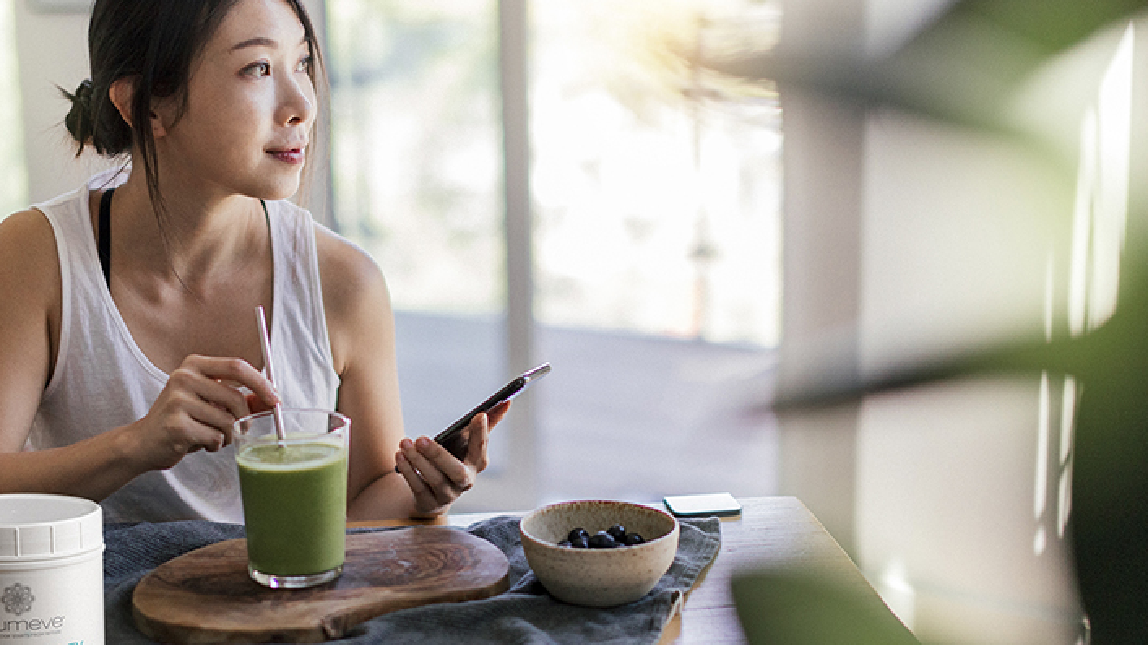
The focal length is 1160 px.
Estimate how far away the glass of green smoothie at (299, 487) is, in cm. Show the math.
Edges: (291, 408), (291, 589)
Actual size ≈ 14.3 cm
Size in pixels = 589 − 408 = 181 px
Distance = focal length × actual size ÷ size in pixels = 1160 × 14.3 ÷ 181 = 91.6 cm
